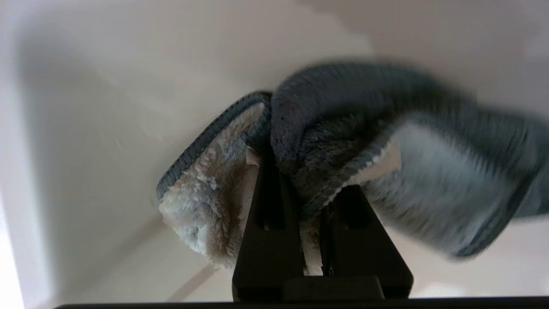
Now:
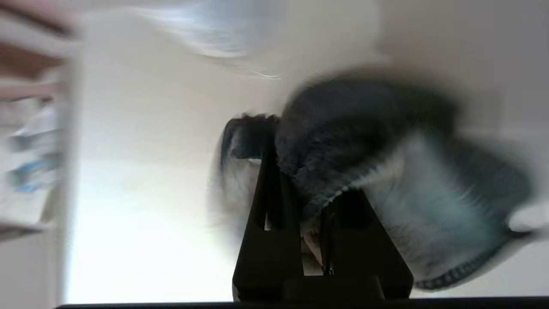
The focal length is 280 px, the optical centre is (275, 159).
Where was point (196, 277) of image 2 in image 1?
[39, 251]
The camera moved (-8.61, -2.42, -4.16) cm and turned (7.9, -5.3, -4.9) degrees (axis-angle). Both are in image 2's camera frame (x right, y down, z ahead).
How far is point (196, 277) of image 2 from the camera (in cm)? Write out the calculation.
Same point in image 1: (39, 251)
Lens distortion: small
Corrected for the turn = (39, 251) rotated by (-7.9, 5.3, 4.9) degrees = (62, 268)
Shift in x = 62 - 196 = -134 px
Pixels from centre = 62 - 275 = -213 px
Depth = (focal length * move right - pixels from centre * move ahead) / shift = (280 * (-8.61) - (-213) * (-4.16)) / (-134) = (-2410.8 - 886.08) / (-134) = -3296.88 / (-134) = 24.6 cm
